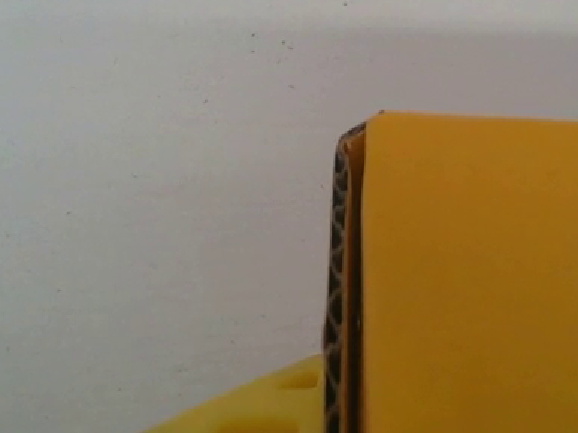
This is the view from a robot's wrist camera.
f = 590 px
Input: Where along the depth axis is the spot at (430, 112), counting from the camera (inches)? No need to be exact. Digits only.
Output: 7
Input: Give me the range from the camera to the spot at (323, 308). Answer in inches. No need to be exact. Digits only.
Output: 6
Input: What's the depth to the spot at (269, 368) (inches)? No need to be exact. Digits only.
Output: 6
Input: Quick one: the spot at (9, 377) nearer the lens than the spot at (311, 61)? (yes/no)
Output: yes
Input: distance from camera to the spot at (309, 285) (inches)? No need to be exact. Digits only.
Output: 6
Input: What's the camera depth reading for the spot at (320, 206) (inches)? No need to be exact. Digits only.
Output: 7
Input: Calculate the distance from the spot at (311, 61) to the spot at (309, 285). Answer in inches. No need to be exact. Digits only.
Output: 3
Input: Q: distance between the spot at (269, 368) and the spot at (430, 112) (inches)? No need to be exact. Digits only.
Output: 4
